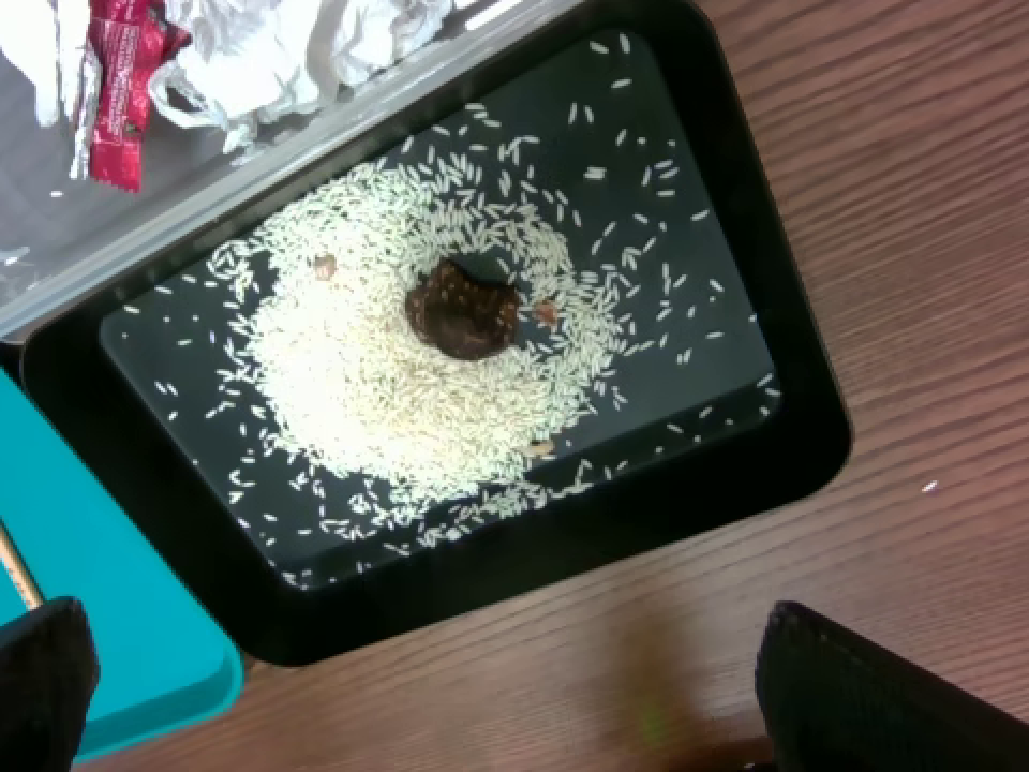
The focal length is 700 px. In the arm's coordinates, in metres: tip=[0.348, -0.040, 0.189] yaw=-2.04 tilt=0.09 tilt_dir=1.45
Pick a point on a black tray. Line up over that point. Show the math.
Black tray: at (732, 479)
Spot straight below the gripper: (468, 253)
Offset right in the image: about 0.110 m
Offset up in the image: about -0.086 m
Image right, in the arm's axes = (cos(yaw), sin(yaw)) = (cos(-2.04), sin(-2.04)) = (-0.452, -0.892)
Image up, in the arm's axes = (-sin(yaw), cos(yaw)) = (0.892, -0.452)
Move = offset right * image right + offset up * image up = 0.110 * (-0.452, -0.892) + (-0.086) * (0.892, -0.452) = (-0.126, -0.059) m
Target = tip + move = (0.348, -0.040) + (-0.126, -0.059) = (0.222, -0.099) m
Distance to move = sqrt((-0.126)^2 + (-0.059)^2) = 0.139 m
Lined up to begin with (within 0.02 m)? 0.139 >= 0.02, so no
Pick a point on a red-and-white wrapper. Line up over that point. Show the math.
Red-and-white wrapper: at (116, 131)
Spot straight below the gripper: (468, 253)
Offset right in the image: about -0.113 m
Offset up in the image: about 0.047 m
Image right, in the arm's axes = (cos(yaw), sin(yaw)) = (cos(-2.04), sin(-2.04)) = (-0.452, -0.892)
Image up, in the arm's axes = (-sin(yaw), cos(yaw)) = (0.892, -0.452)
Move = offset right * image right + offset up * image up = -0.113 * (-0.452, -0.892) + 0.047 * (0.892, -0.452) = (0.093, 0.080) m
Target = tip + move = (0.348, -0.040) + (0.093, 0.080) = (0.441, 0.040) m
Distance to move = sqrt(0.093^2 + 0.080^2) = 0.123 m
Lined up to begin with (within 0.02 m)? 0.123 >= 0.02, so no
